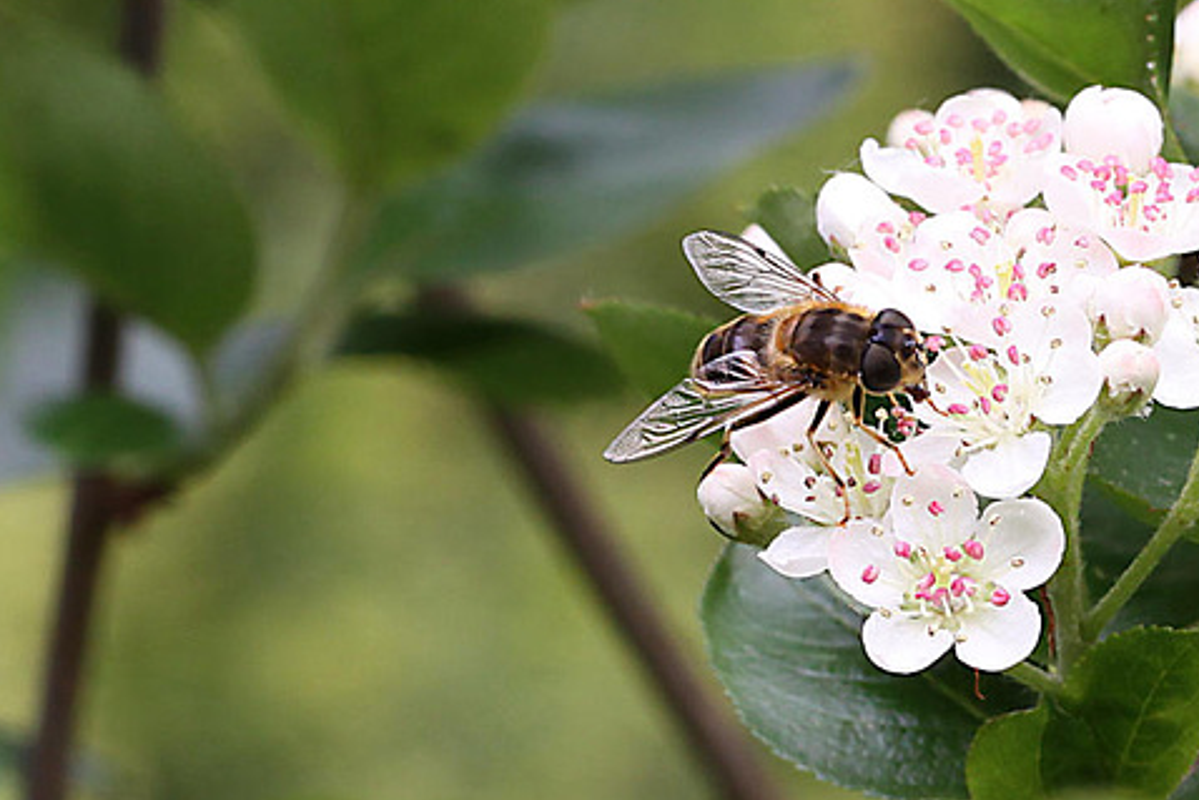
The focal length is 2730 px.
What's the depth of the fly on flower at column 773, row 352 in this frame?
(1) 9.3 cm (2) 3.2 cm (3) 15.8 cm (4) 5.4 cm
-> 3
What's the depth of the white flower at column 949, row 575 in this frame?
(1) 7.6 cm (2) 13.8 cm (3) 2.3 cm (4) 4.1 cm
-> 2
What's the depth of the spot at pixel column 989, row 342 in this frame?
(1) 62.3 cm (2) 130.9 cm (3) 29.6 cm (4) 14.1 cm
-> 4
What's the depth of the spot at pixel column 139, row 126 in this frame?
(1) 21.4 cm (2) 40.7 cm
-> 1
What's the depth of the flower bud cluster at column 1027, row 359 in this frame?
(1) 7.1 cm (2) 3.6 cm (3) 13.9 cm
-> 3
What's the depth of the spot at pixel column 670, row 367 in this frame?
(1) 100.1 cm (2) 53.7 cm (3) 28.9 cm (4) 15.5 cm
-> 4
